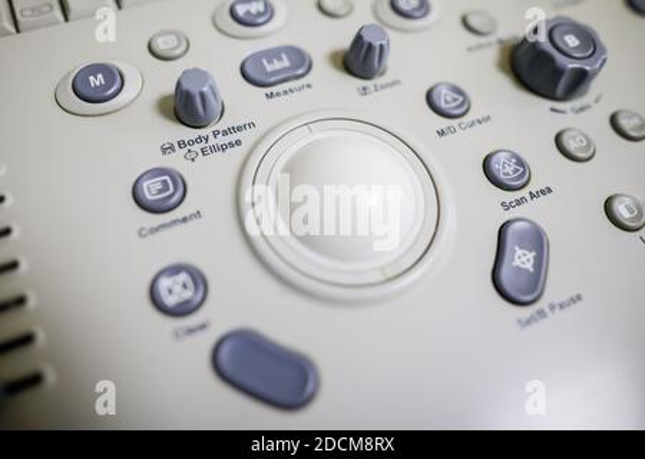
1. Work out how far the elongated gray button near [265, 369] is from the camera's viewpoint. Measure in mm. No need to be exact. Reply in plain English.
Along the camera's viewing axis, the elongated gray button near [265, 369] is 212 millimetres out.
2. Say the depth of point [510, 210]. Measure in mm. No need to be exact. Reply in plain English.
The camera is separated from point [510, 210] by 238 millimetres.
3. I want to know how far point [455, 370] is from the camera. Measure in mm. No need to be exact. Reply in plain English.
The estimated depth of point [455, 370] from the camera is 219 millimetres.
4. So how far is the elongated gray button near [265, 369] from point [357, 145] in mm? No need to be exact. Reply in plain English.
The straight-line distance between the elongated gray button near [265, 369] and point [357, 145] is 65 millimetres.
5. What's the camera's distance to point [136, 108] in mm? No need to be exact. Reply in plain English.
The camera sees point [136, 108] at a depth of 239 millimetres.
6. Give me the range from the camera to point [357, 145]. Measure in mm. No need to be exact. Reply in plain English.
In camera coordinates, point [357, 145] has a depth of 237 millimetres.
